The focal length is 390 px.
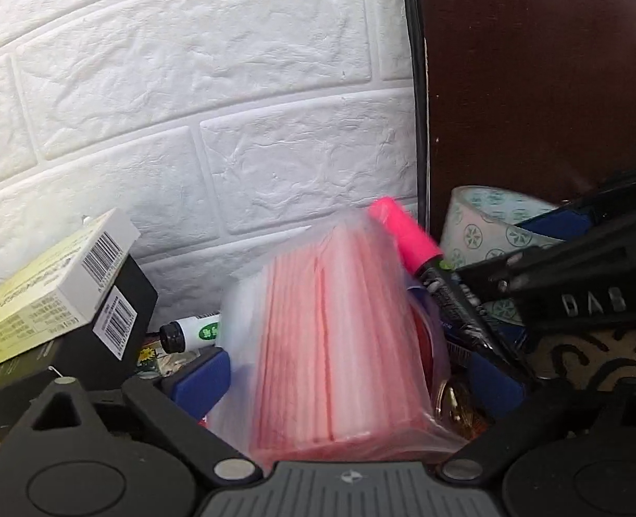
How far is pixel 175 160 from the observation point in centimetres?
19.1

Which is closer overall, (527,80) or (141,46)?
(141,46)

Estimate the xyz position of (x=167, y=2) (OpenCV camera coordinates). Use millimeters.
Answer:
(-74, -121, 146)

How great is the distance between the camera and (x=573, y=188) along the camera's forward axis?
0.729ft

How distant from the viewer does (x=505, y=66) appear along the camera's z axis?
0.571 ft

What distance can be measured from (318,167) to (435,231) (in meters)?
0.08

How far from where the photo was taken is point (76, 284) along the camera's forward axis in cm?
13.0

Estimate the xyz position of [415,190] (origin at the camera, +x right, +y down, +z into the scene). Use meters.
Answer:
(0.056, -0.040, 0.220)

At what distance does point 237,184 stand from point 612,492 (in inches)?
8.01

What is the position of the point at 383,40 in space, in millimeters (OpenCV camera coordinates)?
(31, -111, 174)

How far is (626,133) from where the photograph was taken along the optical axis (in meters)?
0.20

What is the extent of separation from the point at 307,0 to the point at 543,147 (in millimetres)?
161

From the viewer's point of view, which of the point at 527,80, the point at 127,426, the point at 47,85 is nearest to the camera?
the point at 127,426

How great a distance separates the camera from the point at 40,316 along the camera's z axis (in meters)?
0.13

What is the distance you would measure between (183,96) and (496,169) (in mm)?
177

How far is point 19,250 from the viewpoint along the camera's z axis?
0.637 ft

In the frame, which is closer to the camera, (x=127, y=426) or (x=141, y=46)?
(x=127, y=426)

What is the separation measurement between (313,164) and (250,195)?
0.125 ft

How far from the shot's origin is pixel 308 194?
0.21 metres

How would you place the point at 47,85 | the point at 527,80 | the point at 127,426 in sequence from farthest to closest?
1. the point at 527,80
2. the point at 47,85
3. the point at 127,426

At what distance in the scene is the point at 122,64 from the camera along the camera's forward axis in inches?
6.22
